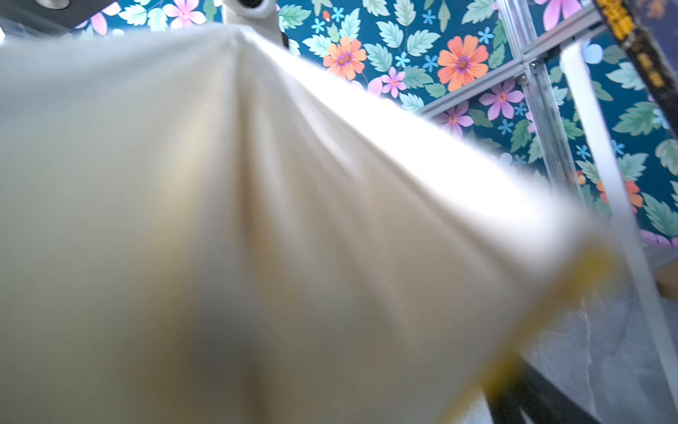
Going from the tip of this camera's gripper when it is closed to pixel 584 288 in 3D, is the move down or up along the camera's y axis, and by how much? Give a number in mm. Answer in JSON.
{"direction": "up", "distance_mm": 26}

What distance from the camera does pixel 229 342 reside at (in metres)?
0.077

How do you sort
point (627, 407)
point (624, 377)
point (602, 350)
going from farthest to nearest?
point (602, 350) > point (624, 377) > point (627, 407)

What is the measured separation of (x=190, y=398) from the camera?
0.068 meters

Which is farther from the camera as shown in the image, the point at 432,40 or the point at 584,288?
the point at 432,40

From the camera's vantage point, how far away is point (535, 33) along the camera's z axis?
510 mm

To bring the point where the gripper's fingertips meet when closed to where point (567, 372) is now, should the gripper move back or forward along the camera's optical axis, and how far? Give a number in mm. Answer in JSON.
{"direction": "forward", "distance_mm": 224}

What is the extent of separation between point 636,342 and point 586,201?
360 millimetres

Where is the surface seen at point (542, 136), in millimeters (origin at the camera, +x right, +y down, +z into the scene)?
(455, -153, 577)

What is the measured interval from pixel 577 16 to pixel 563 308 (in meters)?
0.553

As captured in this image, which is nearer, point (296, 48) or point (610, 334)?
point (610, 334)

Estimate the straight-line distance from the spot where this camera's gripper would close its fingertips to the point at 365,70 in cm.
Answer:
60.2

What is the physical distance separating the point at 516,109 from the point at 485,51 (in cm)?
14.9

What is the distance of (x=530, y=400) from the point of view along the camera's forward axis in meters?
0.064

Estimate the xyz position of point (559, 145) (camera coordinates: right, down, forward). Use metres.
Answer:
(0.484, -0.131, 0.564)

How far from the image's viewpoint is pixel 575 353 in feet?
1.093

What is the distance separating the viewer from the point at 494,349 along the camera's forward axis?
7.1cm

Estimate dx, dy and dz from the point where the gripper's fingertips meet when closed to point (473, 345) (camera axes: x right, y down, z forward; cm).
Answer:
(3.7, -1.1, -2.3)

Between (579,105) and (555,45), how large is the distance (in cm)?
45.0

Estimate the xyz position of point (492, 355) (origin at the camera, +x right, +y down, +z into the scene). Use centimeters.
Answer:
(4.1, 4.2, 7.1)

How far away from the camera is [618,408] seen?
0.869 feet

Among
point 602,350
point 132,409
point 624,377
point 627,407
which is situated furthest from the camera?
point 602,350

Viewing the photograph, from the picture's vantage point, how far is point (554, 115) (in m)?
0.550

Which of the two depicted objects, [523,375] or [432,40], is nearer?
[523,375]

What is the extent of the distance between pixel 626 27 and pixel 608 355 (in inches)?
15.13

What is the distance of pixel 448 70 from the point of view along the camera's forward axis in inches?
22.42

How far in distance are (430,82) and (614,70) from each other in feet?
1.039
